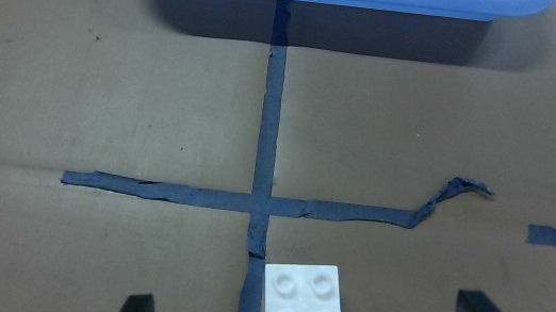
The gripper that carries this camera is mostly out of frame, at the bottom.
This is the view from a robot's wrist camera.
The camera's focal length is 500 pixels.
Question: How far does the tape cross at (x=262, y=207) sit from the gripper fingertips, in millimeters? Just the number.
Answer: 94

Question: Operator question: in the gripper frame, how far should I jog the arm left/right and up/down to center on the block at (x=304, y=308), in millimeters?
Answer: 4 right, then 23 down

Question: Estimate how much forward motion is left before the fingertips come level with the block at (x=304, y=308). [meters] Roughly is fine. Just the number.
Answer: 0.04

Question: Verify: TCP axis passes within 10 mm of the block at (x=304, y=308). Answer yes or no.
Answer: No.

